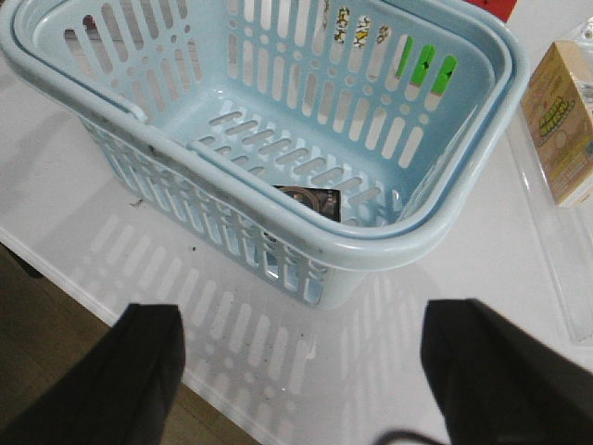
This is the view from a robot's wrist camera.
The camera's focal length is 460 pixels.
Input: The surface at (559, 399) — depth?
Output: Approximately 71 millimeters
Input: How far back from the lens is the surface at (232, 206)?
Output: Approximately 249 millimeters
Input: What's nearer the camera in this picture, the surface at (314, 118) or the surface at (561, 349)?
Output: The surface at (561, 349)
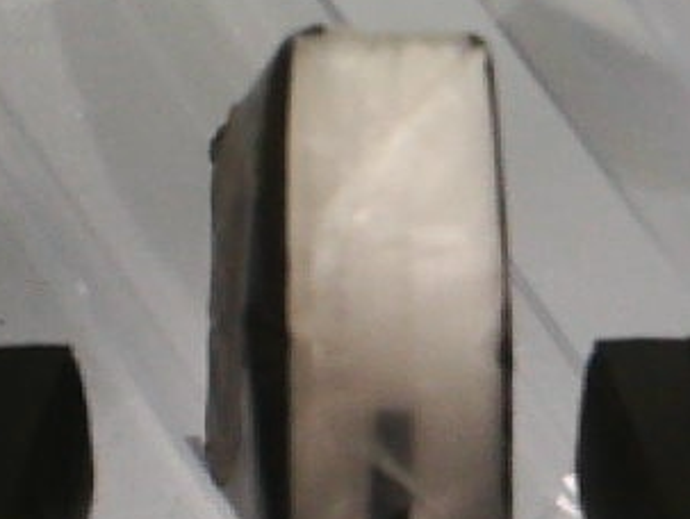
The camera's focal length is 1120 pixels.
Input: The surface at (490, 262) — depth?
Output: Approximately 112 millimeters
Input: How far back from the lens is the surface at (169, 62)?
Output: Approximately 257 millimeters
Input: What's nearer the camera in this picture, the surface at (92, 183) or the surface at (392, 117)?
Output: The surface at (392, 117)
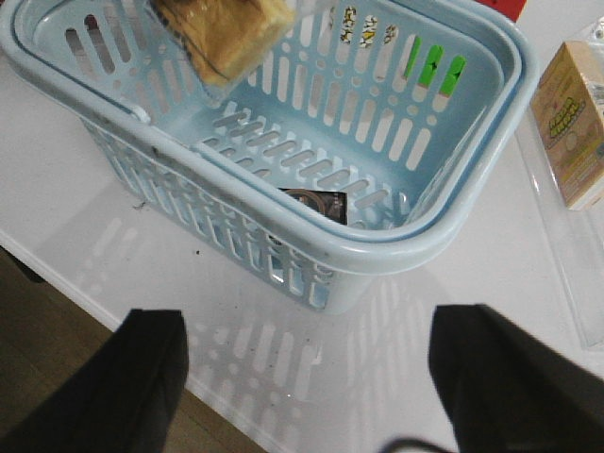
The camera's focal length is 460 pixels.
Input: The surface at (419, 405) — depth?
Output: Approximately 366 millimeters
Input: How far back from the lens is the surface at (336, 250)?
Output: Approximately 222 millimeters
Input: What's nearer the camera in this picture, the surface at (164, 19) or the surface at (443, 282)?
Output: The surface at (164, 19)
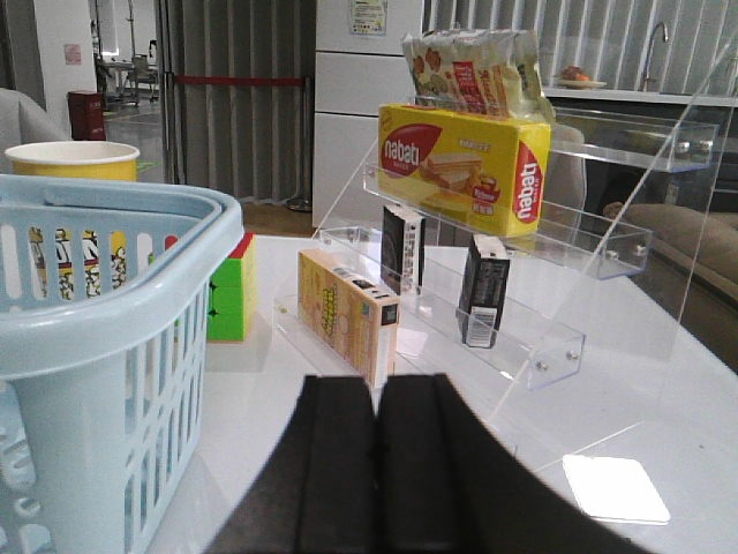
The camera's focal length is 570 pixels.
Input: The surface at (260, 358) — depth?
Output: Approximately 552 millimeters
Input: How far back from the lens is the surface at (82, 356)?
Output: Approximately 205 millimeters
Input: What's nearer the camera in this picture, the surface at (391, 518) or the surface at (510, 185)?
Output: The surface at (391, 518)
